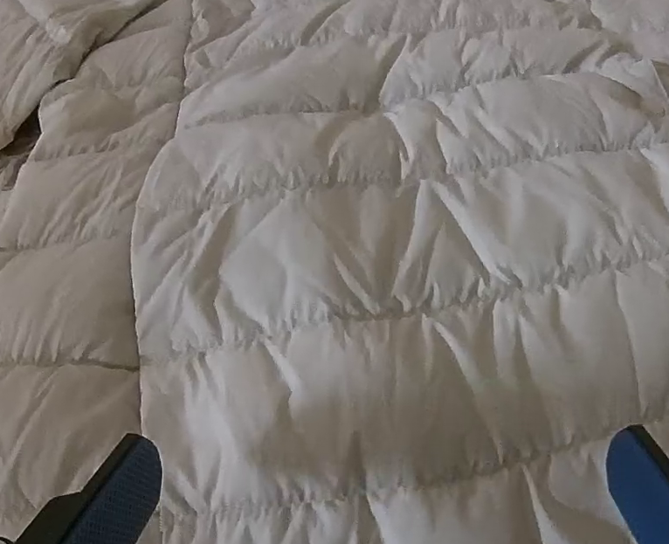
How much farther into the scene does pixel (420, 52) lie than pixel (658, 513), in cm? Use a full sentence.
The additional distance from the camera to pixel (420, 52), beyond pixel (658, 513), is 12.0cm.
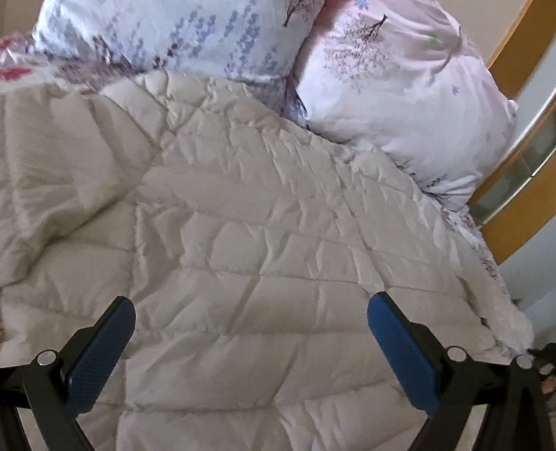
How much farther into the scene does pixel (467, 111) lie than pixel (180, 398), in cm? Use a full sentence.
The additional distance from the camera to pixel (467, 111), beyond pixel (180, 398), is 27.4cm.
